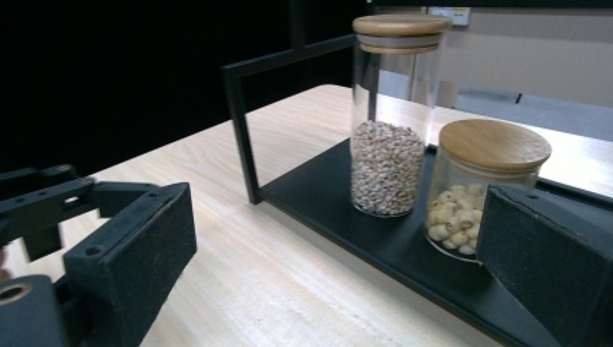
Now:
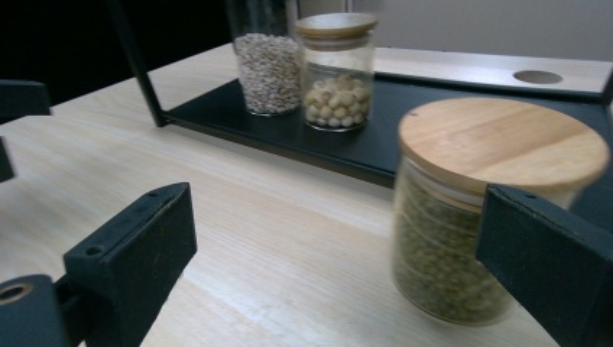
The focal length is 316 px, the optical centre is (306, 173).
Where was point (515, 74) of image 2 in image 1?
out of view
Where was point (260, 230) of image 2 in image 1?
out of view
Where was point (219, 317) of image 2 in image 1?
out of view
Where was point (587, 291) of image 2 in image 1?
on the gripper
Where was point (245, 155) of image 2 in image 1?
[349, 267]
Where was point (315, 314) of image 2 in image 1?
out of view
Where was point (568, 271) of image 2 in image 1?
on the gripper
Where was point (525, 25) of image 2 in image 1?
out of view
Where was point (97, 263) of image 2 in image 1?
on the gripper
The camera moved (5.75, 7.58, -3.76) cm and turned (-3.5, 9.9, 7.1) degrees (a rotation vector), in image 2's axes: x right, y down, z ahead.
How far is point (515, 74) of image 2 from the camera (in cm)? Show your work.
Match in image 1: out of view, so can't triangulate
Depth ≈ 40.9 cm
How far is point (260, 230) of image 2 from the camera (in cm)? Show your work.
Match in image 1: out of view, so can't triangulate
Depth ≈ 21.6 cm
